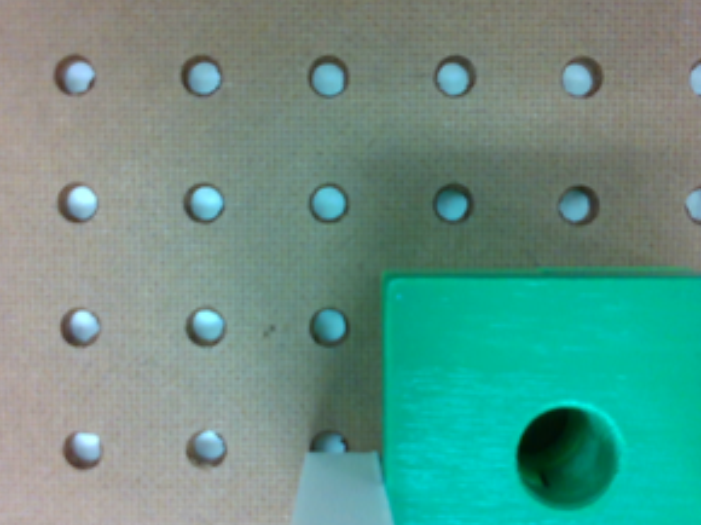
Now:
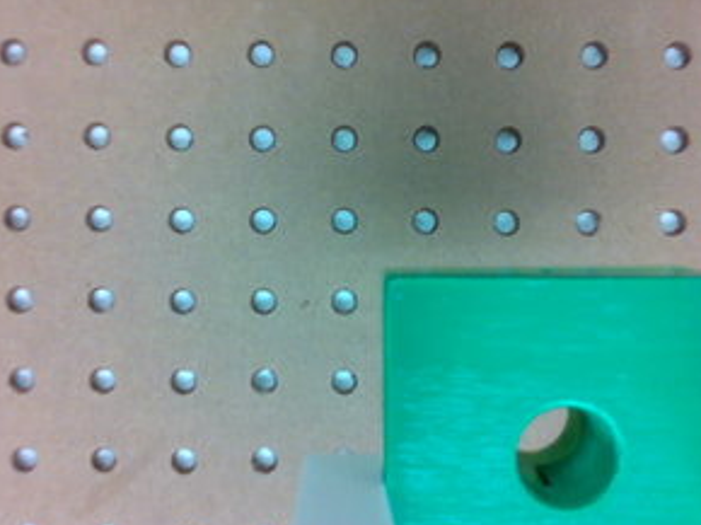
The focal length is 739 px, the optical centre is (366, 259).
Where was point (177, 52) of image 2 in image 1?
out of view
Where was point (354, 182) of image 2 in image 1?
[344, 144]
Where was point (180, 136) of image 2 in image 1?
[75, 73]
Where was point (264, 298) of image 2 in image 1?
[208, 322]
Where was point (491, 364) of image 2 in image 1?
moved
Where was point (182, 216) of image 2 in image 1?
[80, 196]
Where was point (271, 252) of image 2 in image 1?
[218, 252]
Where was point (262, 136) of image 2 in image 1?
[202, 73]
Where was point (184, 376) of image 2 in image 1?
[85, 441]
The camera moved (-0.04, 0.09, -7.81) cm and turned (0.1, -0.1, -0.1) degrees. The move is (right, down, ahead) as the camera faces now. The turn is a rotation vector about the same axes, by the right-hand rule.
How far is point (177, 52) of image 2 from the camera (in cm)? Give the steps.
Same point in image 1: out of view, so can't triangulate
Depth: about 22.1 cm
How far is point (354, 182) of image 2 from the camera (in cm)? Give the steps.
Same point in image 1: (344, 144)
Lens distortion: small
With the camera's turn undone = (344, 144) rotated by (-0.1, 0.1, 0.1) degrees = (345, 145)
Parallax in y = 145 - 182 = -37 px
Pixels from centre = 145 - 259 = -114 px
Depth = (focal length * move down - pixels from centre * move ahead) / parallax = (739 * 0.09 - (-114) * (-7.81)) / (-37) = (66.51 - 890.34) / (-37) = -823.83 / (-37) = 22.3 cm
